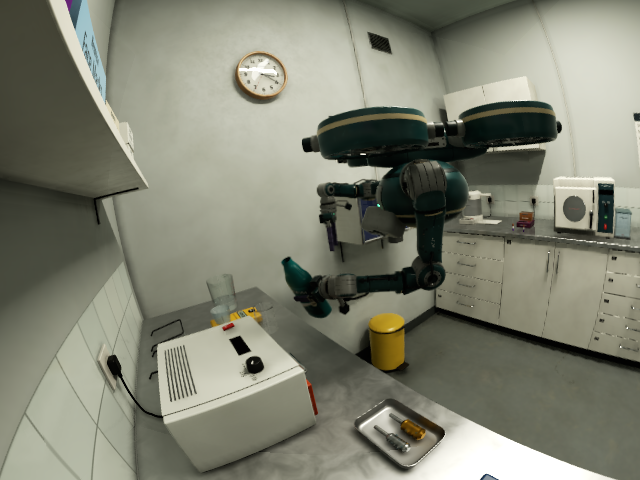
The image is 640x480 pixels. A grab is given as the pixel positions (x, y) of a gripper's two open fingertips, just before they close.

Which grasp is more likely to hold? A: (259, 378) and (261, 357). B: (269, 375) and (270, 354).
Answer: A

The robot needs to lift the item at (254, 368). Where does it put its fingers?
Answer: [[242, 371], [269, 363]]

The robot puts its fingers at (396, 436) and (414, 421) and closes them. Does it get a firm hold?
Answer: Yes

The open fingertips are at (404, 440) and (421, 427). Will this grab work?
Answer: Yes

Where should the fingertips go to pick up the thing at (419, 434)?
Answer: [[404, 438], [426, 432]]

